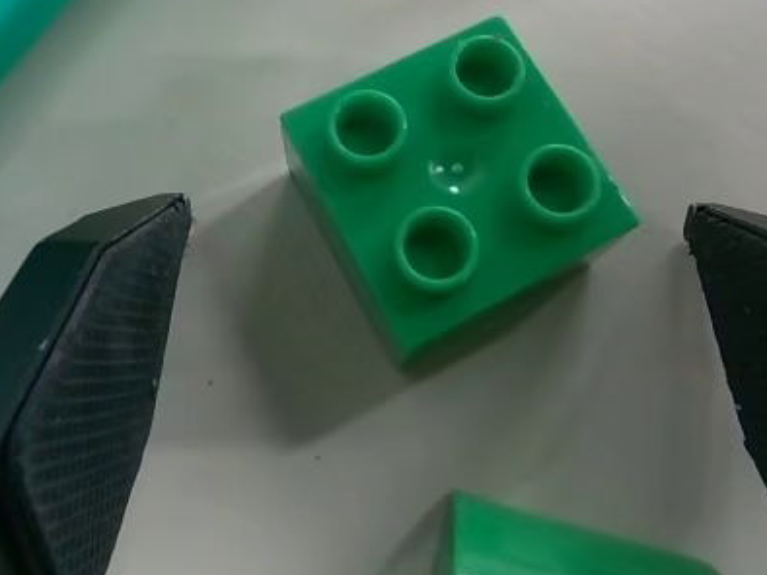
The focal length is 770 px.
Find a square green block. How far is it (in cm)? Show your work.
Pixel: (452, 184)
Endpoints: (388, 66), (519, 294)
Size in the image = sqrt((519 - 388)^2 + (294 - 66)^2) = 263 px
Actual size ≈ 3.2 cm
Distance = focal length * actual size / size in the image = 770 * 3.2 / 263 = 9.4 cm
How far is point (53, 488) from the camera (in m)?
0.062
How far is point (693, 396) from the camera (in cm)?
9.8
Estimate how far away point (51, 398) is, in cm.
6.2
